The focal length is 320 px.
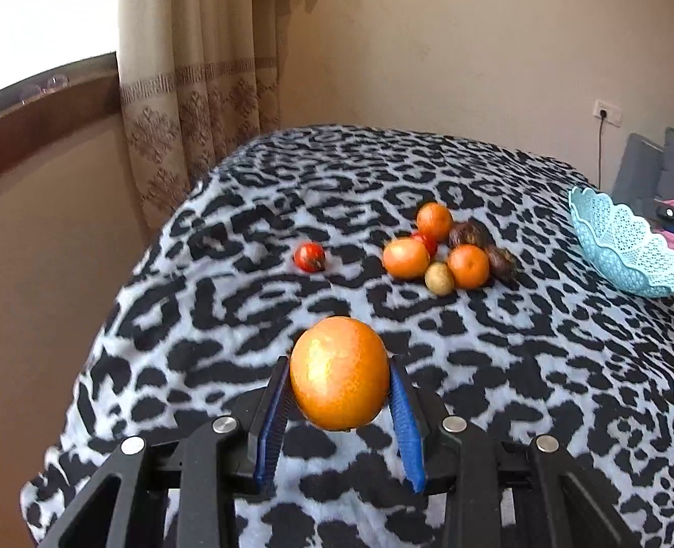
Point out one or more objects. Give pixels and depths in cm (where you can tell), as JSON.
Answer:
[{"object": "bed", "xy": [496, 356], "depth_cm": 21.1}, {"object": "pale blue lacy plastic basket", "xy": [624, 248]}, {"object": "orange", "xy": [339, 373], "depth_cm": 9.9}]

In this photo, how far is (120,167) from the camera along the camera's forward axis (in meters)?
0.623

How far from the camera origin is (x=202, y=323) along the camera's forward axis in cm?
21.8

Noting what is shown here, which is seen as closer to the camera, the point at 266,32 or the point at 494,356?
the point at 494,356

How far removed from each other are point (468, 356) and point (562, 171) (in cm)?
60.5

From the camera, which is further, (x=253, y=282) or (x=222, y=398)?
(x=253, y=282)

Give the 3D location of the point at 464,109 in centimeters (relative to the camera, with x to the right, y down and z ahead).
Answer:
(54.3, -70.5, 113.9)

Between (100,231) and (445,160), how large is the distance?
2.505 feet

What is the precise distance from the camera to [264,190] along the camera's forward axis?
0.378m

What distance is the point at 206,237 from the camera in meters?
0.298

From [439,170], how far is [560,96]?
1152mm

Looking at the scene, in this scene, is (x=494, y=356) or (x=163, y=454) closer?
(x=163, y=454)

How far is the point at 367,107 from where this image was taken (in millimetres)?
1234

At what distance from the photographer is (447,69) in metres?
1.051

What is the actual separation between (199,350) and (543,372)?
25.7cm

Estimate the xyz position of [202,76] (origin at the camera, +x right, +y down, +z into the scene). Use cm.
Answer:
(-33.0, -49.0, 61.4)

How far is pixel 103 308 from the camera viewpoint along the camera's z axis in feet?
2.033

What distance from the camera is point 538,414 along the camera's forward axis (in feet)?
0.564
